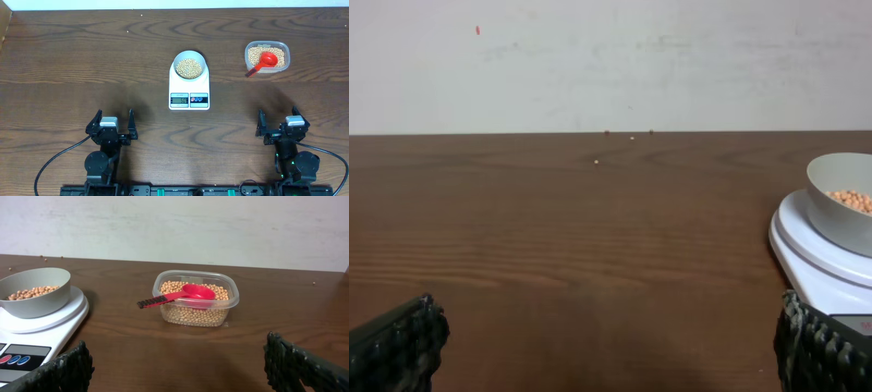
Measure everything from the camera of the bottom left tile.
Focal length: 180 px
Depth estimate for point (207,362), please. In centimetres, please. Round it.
28 centimetres from the camera.
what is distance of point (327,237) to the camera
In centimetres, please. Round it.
I'd say 54 centimetres.
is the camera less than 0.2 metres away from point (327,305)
no
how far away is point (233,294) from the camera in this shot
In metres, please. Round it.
Around 0.33 metres.
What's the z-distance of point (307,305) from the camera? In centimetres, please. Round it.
Around 42 centimetres.
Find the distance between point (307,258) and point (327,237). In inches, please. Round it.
Estimated: 3 inches.
